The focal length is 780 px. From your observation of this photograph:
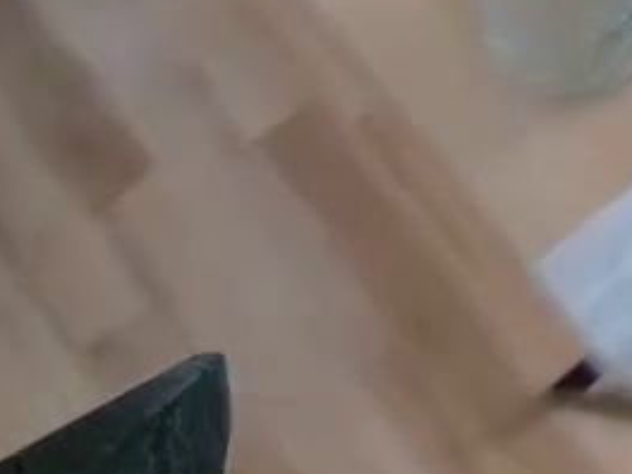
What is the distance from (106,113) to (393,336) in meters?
0.180

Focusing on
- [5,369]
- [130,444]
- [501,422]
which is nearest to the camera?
[130,444]

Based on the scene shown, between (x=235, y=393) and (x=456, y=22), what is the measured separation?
0.211m

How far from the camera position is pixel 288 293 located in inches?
14.53

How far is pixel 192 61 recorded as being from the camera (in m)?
0.397

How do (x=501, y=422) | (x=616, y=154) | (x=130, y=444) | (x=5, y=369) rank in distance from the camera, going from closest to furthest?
(x=130, y=444) → (x=616, y=154) → (x=501, y=422) → (x=5, y=369)

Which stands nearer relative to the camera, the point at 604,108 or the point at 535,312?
the point at 604,108

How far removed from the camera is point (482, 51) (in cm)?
22.0

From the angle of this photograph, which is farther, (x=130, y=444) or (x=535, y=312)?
(x=535, y=312)

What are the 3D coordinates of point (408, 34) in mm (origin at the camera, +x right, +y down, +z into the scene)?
(27, -59, 224)

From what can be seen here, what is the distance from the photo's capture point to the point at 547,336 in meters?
0.347

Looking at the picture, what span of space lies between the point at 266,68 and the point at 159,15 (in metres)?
0.063

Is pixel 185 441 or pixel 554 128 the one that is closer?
pixel 185 441

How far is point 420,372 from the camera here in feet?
1.159

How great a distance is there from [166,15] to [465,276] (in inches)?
7.86

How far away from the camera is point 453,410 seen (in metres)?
0.348

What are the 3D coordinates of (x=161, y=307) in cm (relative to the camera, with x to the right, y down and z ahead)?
(-7.1, 3.3, 37.7)

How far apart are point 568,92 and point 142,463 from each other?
168 mm

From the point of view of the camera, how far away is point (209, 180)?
385 millimetres

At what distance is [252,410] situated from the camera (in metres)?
0.362

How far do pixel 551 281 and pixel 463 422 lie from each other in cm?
15.8

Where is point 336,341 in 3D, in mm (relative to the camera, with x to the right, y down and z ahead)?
(11, 49, 362)

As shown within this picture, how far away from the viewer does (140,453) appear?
0.082 m
